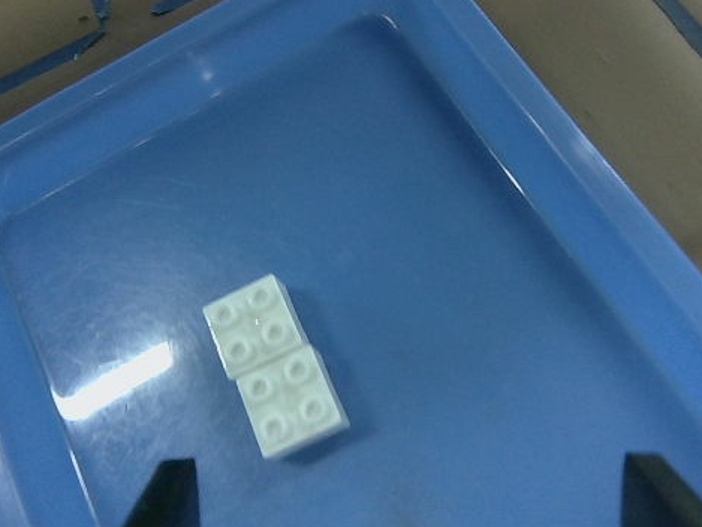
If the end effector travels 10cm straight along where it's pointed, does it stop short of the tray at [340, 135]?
yes
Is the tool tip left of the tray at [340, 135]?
no
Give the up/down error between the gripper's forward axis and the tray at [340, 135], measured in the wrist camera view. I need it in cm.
up by 7.9cm
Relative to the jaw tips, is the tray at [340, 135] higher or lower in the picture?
higher
